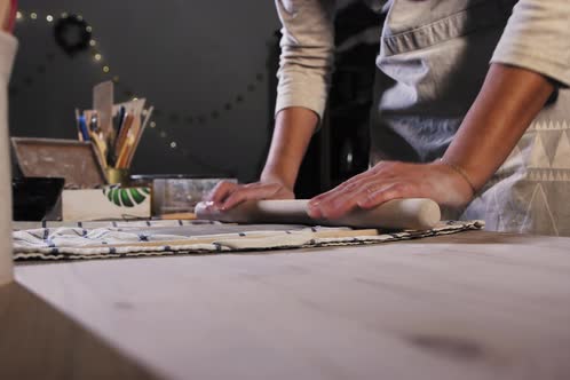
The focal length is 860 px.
Along the viewing direction, how far away is the wooden rolling pin?
(A) 0.66m (B) 1.02m

(B) 1.02m

As seen in the photo, which lies farther from the camera: the surface at (x=30, y=102) or the canvas cloth?
(A) the canvas cloth (B) the surface at (x=30, y=102)

(B) the surface at (x=30, y=102)

Depth reading at the paintbrush at pixel (x=137, y=139)?
(A) 0.55m (B) 1.70m (C) 0.97m

(B) 1.70m

depth check: the surface at (x=287, y=163) beyond the surface at (x=136, y=40)?
(A) Yes (B) No

(B) No

How far from the canvas cloth at pixel (x=191, y=238) is the paintbrush at pixel (x=137, y=139)?
(A) 0.83m (B) 0.28m (C) 0.49m

(A) 0.83m

Estimate depth: the surface at (x=317, y=156).
(A) 4.62m (B) 2.47m

(B) 2.47m

